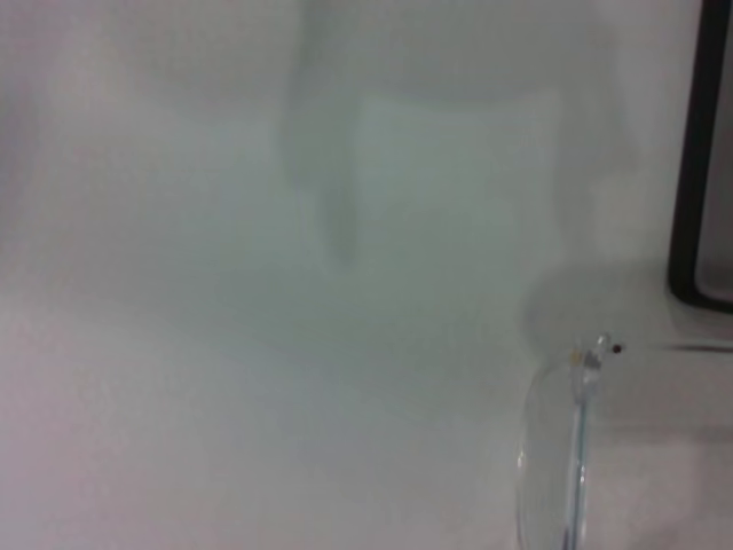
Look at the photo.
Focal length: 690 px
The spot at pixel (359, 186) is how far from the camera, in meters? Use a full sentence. The spot at pixel (359, 186) is at a depth of 0.217 m.
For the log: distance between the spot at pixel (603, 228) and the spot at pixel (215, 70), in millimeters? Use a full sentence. Taking depth into account, the spot at pixel (603, 228) and the spot at pixel (215, 70) are 131 mm apart.
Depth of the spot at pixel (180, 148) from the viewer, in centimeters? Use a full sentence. Relative to the camera, the spot at pixel (180, 148) sits at a depth of 21.5 cm.
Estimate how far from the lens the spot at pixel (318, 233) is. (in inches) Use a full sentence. The spot at pixel (318, 233) has a depth from the camera of 8.4 in.
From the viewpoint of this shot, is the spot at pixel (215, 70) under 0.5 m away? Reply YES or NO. YES
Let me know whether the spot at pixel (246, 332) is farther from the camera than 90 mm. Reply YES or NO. YES
